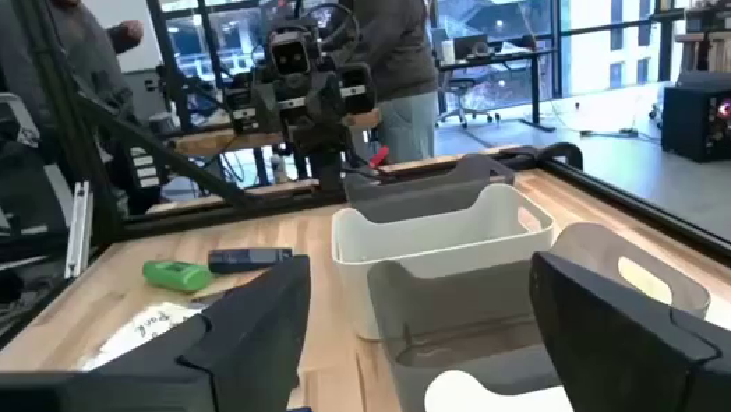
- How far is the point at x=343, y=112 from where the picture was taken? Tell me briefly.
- 0.569m or so.
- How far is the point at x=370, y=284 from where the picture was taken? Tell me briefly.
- 0.356m or so.
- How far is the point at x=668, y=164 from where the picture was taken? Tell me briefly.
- 3.168m or so.
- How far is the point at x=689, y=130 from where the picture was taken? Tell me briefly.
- 3.112m or so.
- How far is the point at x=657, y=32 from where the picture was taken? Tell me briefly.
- 3.753m or so.
